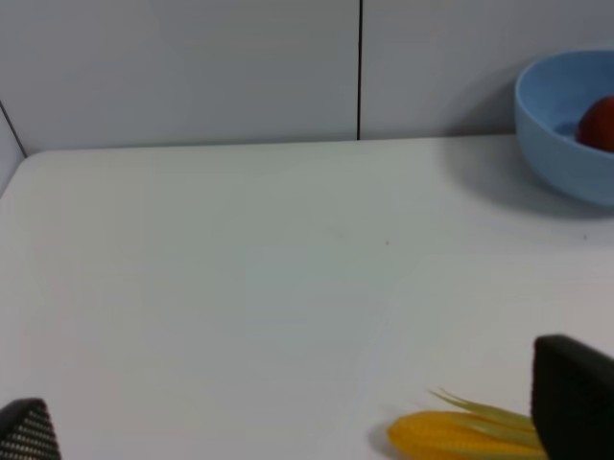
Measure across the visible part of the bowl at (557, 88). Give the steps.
Physical span: about 15.9 cm
Opposite edges: (564, 53), (564, 193)
Apparent span = 193 - 53 = 140 px
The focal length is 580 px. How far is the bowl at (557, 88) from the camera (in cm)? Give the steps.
Distance from the camera = focal length * physical span / apparent span = 580 * 15.9 / 140 = 65.9 cm
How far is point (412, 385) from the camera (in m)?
0.48
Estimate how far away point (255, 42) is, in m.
0.64
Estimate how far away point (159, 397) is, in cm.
47.5
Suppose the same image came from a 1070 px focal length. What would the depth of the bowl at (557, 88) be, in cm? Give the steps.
Distance from the camera = focal length * physical span / apparent span = 1070 * 15.9 / 140 = 121.5 cm
